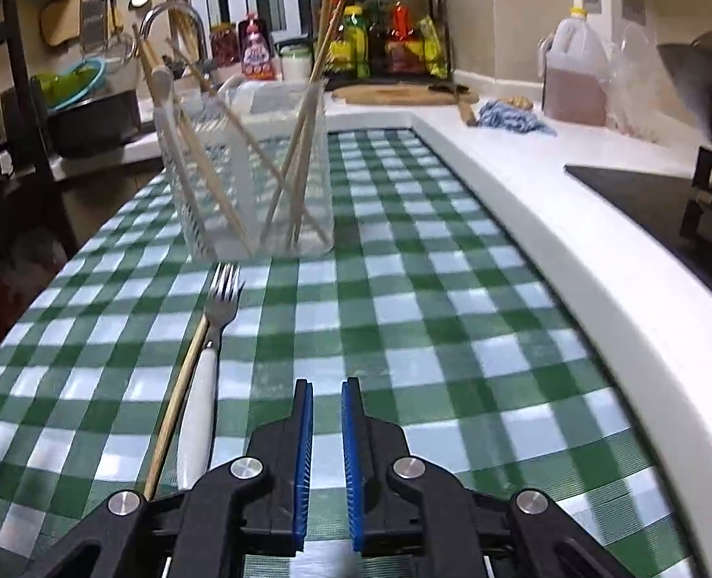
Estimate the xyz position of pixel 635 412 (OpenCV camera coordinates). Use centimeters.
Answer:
(15.7, 6.7, 17.3)

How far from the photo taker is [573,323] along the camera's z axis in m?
0.258

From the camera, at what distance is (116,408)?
8.24 inches

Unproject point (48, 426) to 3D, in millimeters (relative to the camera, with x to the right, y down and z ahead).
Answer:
(-200, 90, 191)

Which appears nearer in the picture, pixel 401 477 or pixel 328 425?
pixel 401 477

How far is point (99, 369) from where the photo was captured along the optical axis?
23.8 centimetres

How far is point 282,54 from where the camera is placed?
1057mm

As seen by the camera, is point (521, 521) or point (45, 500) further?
point (45, 500)

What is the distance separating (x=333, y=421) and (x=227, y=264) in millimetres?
197

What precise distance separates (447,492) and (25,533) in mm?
223

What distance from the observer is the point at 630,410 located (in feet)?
0.620

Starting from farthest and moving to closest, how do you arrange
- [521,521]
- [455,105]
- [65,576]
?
[455,105] → [521,521] → [65,576]

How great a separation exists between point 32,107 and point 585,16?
1.151 metres

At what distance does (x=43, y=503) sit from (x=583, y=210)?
43.9 cm

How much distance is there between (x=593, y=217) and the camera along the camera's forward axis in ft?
0.937

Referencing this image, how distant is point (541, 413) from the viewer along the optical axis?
0.653 ft

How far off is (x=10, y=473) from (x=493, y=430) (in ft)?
0.954

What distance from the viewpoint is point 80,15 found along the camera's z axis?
880mm

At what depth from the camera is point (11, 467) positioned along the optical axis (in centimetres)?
15.9

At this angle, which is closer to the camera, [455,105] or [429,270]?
[429,270]

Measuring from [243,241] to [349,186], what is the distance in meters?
0.190

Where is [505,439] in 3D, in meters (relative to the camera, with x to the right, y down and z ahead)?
(0.080, 0.078, 0.188)

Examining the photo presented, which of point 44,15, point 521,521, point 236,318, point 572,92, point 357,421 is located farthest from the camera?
point 44,15
